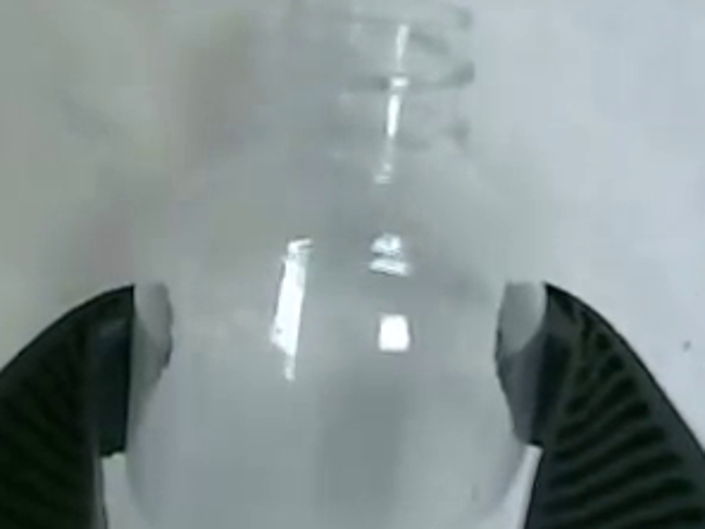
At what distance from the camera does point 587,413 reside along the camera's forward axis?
0.372 feet

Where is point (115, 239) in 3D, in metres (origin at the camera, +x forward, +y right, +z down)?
(0.139, -0.031, -0.003)

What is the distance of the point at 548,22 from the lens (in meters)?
0.127

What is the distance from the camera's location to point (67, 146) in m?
0.135

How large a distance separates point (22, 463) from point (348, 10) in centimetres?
6.3

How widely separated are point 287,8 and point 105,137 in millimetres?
28

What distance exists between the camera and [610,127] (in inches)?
5.18

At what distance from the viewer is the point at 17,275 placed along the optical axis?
5.57 inches

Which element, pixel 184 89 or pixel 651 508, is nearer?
pixel 651 508

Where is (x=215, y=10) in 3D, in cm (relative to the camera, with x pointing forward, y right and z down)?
(12.8, -1.7, -3.1)

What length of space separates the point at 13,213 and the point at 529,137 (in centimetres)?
6.7

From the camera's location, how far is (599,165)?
0.438 ft

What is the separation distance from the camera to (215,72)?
13.1 centimetres

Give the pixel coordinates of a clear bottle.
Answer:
[329, 413]

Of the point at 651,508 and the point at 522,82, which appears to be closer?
the point at 651,508

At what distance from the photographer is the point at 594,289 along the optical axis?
0.139 metres

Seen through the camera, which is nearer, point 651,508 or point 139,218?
point 651,508
